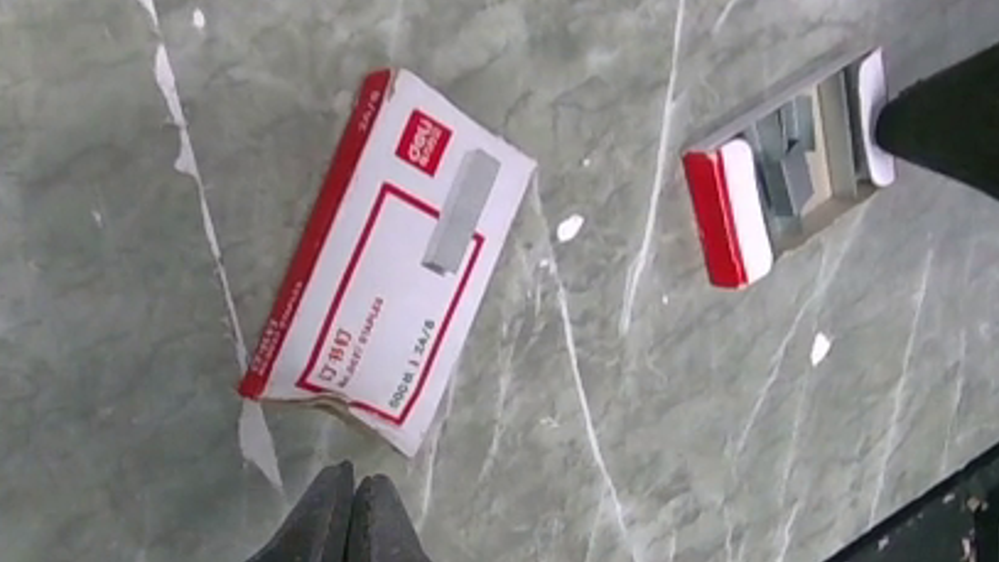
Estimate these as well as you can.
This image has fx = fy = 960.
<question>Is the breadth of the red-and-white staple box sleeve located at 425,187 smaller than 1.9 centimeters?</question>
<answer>no</answer>
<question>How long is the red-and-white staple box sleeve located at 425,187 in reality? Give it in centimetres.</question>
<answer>6.2 centimeters</answer>
